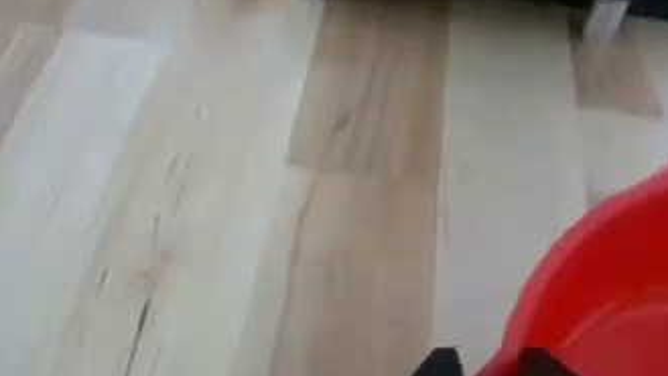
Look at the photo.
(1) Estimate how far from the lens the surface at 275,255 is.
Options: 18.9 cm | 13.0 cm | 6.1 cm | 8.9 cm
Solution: 18.9 cm
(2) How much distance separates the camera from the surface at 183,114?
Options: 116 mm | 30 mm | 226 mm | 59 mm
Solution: 226 mm
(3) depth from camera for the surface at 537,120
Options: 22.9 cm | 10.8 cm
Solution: 22.9 cm
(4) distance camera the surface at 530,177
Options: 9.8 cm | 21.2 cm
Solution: 21.2 cm
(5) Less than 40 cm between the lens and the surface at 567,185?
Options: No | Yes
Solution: Yes
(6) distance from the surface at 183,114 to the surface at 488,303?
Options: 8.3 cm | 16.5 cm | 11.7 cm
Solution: 11.7 cm
